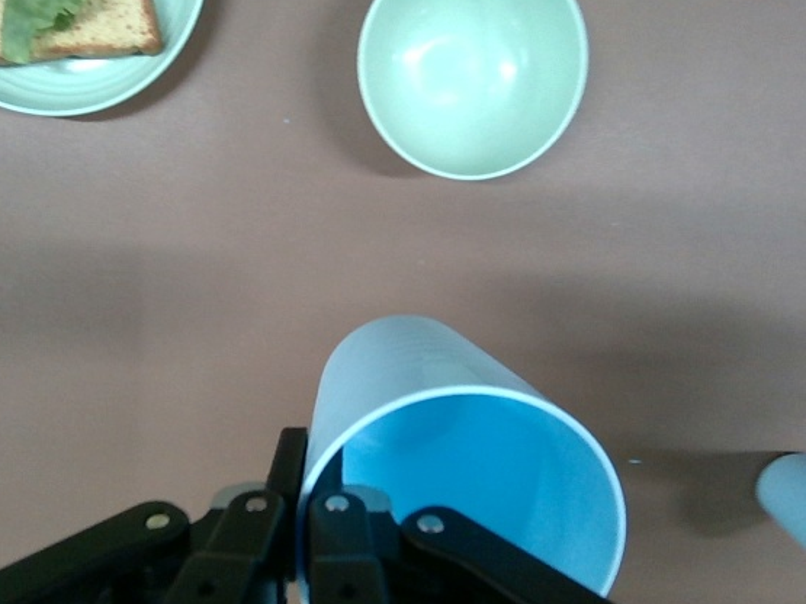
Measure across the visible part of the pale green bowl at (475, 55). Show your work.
Real size ≈ 13.5 cm
Edge pixels: (357, 59), (587, 59)
Apparent size = 587 - 357 = 230 px
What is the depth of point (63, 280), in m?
0.394
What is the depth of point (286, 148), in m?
0.384
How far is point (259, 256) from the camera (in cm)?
39.8
